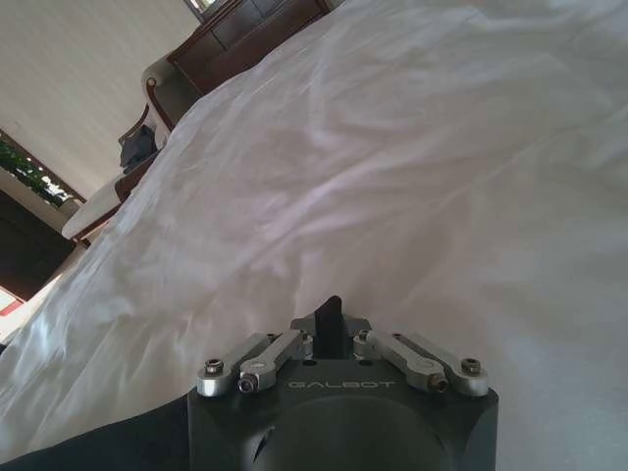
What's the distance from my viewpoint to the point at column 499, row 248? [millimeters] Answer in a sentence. From the viewpoint of this photo, the point at column 499, row 248 is 206 millimeters away.
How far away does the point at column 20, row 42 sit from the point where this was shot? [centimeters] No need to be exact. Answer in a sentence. Measured from the camera, the point at column 20, row 42 is 320 centimeters away.
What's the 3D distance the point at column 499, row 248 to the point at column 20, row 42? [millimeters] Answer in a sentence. In the real scene, the point at column 499, row 248 and the point at column 20, row 42 are separated by 4249 millimeters, point to point.
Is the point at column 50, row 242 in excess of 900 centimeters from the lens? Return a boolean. False
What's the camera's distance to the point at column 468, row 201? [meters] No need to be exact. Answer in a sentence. Measured from the camera, the point at column 468, row 201 is 0.25 meters away.
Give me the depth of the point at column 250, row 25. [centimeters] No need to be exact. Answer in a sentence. The camera is separated from the point at column 250, row 25 by 261 centimeters.
